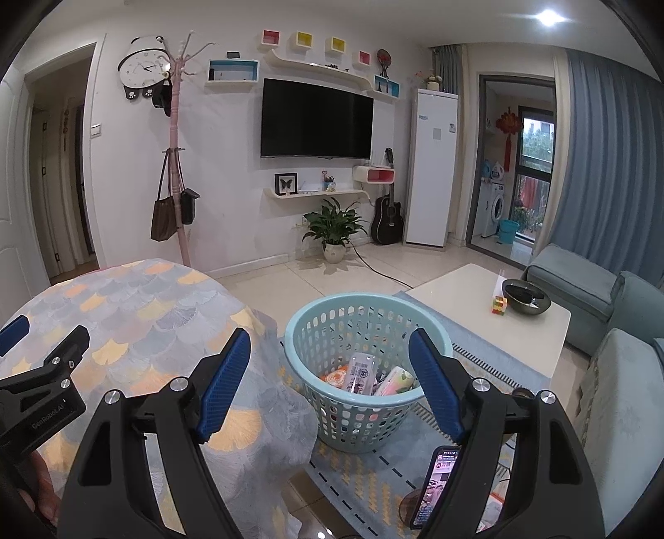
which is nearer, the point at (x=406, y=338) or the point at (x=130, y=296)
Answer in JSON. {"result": "point at (x=130, y=296)"}
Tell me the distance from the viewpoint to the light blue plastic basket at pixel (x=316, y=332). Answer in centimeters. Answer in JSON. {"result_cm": 47.7}
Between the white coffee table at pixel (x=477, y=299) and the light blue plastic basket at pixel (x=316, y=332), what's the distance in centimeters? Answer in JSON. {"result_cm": 81.6}
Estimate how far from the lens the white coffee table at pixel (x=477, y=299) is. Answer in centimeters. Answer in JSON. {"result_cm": 96.6}
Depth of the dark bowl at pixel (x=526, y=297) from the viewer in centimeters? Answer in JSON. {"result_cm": 91.7}
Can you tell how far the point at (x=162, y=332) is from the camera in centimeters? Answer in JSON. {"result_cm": 24.6}
